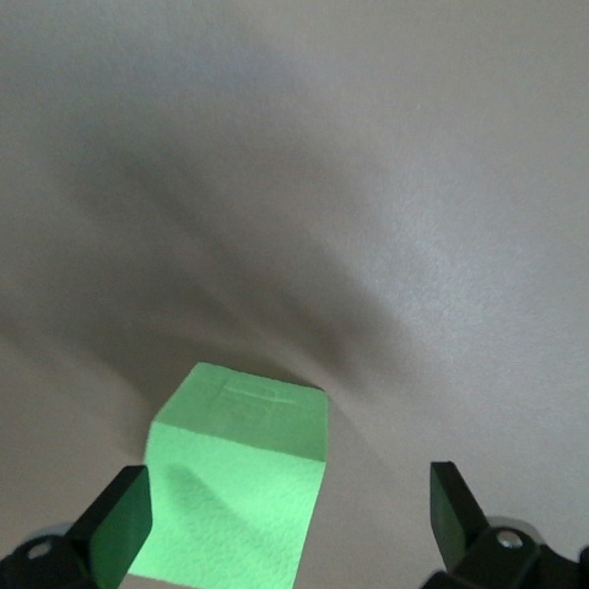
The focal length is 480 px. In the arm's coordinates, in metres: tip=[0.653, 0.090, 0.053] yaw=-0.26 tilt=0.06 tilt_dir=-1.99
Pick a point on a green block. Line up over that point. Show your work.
Green block: pixel (234, 485)
Spot straight below the gripper: (291, 469)
Error right in the picture: about -0.018 m
Error up in the picture: about -0.001 m
Picture right, in the arm's axes = (cos(yaw), sin(yaw)) = (cos(-0.26), sin(-0.26)) = (0.966, -0.257)
Picture up, in the arm's axes = (-sin(yaw), cos(yaw)) = (0.257, 0.966)
Move = error right * picture right + error up * picture up = -0.018 * (0.966, -0.257) + (-0.001) * (0.257, 0.966) = (-0.018, 0.004) m
Goal = tip + move = (0.653, 0.090) + (-0.018, 0.004) = (0.635, 0.094) m
Distance to move = sqrt((-0.018)^2 + 0.004^2) = 0.018 m
Lined up before the move (within 0.02 m)? 0.018 < 0.02, so yes
